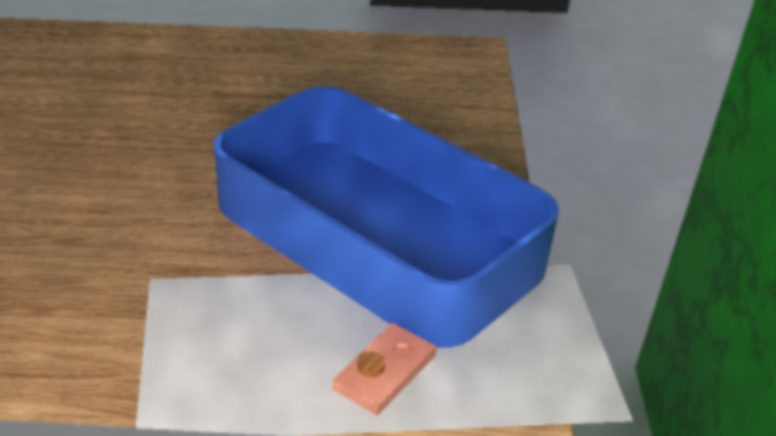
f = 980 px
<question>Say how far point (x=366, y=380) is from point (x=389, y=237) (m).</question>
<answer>0.22</answer>
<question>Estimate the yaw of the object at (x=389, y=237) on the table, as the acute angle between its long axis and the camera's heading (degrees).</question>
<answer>52</answer>
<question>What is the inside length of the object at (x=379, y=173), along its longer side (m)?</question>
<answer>0.34</answer>
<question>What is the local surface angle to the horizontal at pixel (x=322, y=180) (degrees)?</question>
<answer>0</answer>
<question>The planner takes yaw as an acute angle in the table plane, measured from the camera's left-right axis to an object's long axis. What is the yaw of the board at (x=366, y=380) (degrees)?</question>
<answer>55</answer>
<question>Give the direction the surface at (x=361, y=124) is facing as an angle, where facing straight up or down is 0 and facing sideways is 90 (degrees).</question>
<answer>90</answer>
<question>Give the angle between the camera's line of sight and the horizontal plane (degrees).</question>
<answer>38</answer>
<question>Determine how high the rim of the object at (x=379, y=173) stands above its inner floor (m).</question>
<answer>0.07</answer>
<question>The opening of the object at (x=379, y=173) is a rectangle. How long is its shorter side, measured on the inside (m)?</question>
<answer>0.18</answer>
